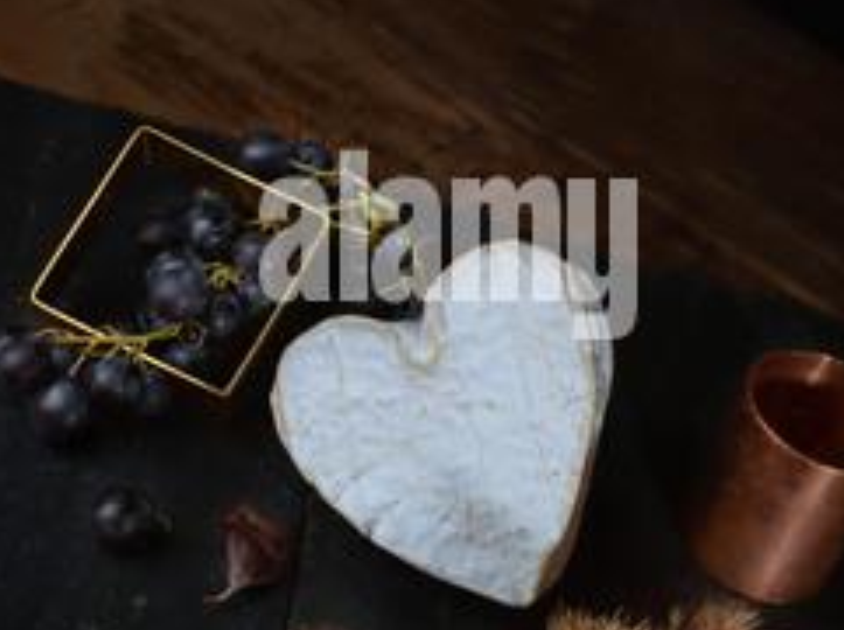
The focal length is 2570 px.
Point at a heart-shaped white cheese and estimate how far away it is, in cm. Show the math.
Location: (460, 418)
Endpoints: (365, 533), (579, 274)
Size in the image = sqrt((579 - 365)^2 + (533 - 274)^2) = 336 px
True size ≈ 9.8 cm
Distance from the camera = focal length * true size / size in the image = 2570 * 9.8 / 336 = 75.0 cm
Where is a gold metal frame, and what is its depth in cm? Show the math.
Location: (96, 201)
Endpoints: (96, 187), (264, 344)
Size in the image = sqrt((264 - 96)^2 + (344 - 187)^2) = 230 px
True size ≈ 7.4 cm
Distance from the camera = focal length * true size / size in the image = 2570 * 7.4 / 230 = 82.7 cm
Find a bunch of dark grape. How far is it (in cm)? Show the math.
Location: (166, 316)
Endpoints: (36, 425), (323, 148)
Size in the image = sqrt((323 - 36)^2 + (425 - 148)^2) = 399 px
True size ≈ 12.2 cm
Distance from the camera = focal length * true size / size in the image = 2570 * 12.2 / 399 = 78.6 cm
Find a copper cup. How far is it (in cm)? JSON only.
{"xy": [796, 474], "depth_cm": 74.3}
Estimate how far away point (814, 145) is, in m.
1.00
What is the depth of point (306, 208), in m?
0.80
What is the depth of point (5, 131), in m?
0.87
